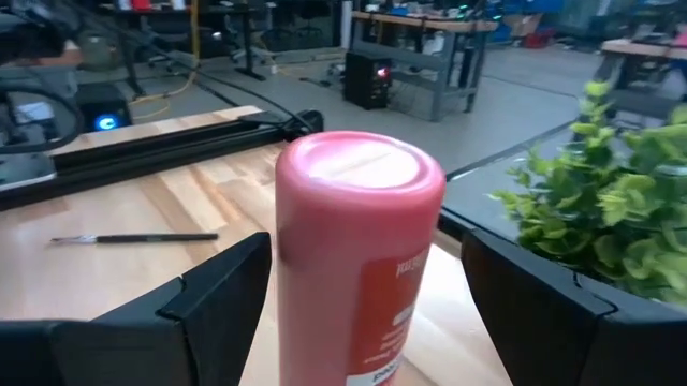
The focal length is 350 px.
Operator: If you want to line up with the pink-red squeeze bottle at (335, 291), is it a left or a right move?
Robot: It's left for the pink-red squeeze bottle at (335, 291).
